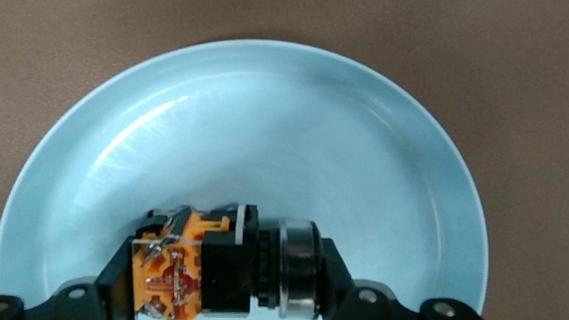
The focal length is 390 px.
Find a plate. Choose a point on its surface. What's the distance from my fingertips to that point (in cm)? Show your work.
Where the fingertips would meet: at (229, 266), depth ≈ 16.4 cm
Plate: at (286, 128), depth ≈ 14.5 cm
Ahead = object depth − fingertip depth = 14.5 − 16.4 = -1.9 cm
Right of the fingertips ≈ 2.3 cm
Down from the fingertips ≈ -5.9 cm
Total distance = √(ahead² + right² + down²) = √((-1.9)² + 2.3² + (-5.9)²) = 6.6 cm
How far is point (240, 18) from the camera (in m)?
0.147
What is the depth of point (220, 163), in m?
0.147
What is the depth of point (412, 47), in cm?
15.4
